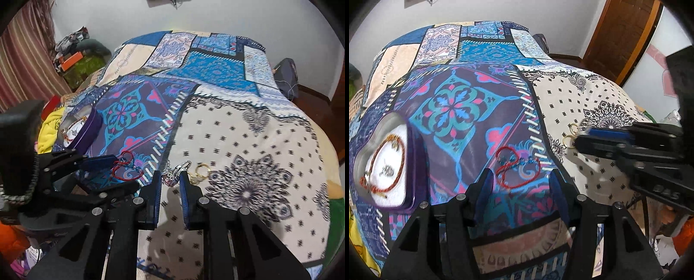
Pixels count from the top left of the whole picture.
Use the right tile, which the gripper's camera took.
Of the purple heart-shaped box located at (413, 172) and the spot at pixel (520, 75), which has the smaller depth? Tell me briefly.
Answer:
Looks like the purple heart-shaped box located at (413, 172).
How far back from the lens is the spot at pixel (499, 201), in inches? Answer in a sentence.
Answer:
It's 4.2 inches away.
So which is further, the spot at pixel (594, 60) or the spot at pixel (429, 174)? Answer in a sentence.
Answer:
The spot at pixel (594, 60) is further away.
Looking at this photo, would you say the spot at pixel (454, 56) is nearer to the camera than the spot at pixel (547, 239)?
Answer:
no
Depth reading at the spot at pixel (584, 147), in inches? Answer in a sentence.
Answer:
That's 4.7 inches.
